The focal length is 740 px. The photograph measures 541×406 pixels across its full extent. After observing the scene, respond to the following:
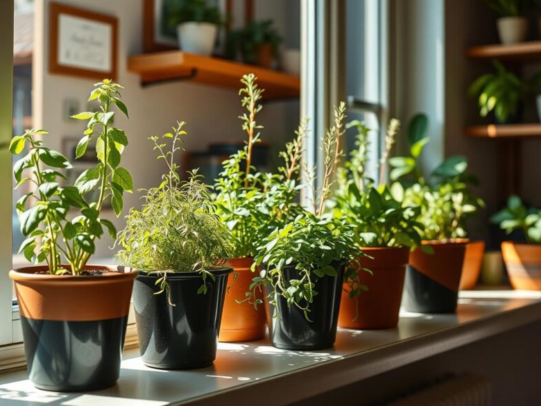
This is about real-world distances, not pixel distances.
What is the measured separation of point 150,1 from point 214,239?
5.89 feet

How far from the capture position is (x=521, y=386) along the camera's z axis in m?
2.51

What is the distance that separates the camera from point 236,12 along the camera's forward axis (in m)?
3.09

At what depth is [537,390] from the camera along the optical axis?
8.38 ft

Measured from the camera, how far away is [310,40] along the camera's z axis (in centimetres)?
205

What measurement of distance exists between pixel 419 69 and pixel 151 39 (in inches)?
39.6

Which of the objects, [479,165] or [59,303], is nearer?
[59,303]

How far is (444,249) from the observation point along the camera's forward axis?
1758 millimetres

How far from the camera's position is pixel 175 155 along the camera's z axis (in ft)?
8.90

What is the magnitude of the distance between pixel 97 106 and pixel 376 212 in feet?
4.60

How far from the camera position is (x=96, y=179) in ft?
3.72

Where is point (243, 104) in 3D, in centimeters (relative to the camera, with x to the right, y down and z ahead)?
(-6, -20, 151)

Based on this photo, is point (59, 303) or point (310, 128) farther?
point (310, 128)

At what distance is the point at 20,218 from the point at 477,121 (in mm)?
1944

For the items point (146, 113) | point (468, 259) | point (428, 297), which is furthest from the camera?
point (146, 113)

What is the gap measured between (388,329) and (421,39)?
1.22 meters

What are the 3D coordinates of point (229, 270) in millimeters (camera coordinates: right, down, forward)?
(-66, 109, 1203)

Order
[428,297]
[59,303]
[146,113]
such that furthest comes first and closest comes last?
1. [146,113]
2. [428,297]
3. [59,303]

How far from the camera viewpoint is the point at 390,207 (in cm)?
157

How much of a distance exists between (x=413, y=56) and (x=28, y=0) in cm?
139

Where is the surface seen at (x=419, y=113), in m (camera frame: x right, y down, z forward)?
(0.48, -0.29, 2.43)

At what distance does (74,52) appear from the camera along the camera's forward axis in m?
2.63
